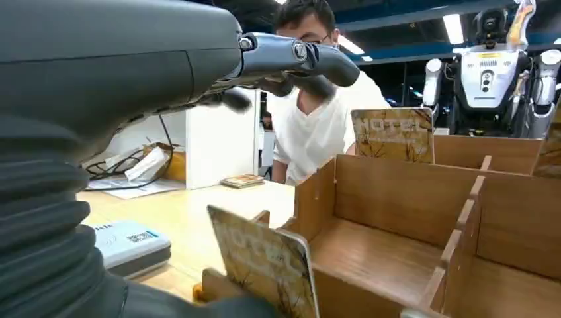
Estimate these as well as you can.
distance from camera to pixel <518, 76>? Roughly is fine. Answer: 150 centimeters.
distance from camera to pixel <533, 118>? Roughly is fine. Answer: 147 centimeters.
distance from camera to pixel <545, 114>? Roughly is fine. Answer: 144 centimeters.
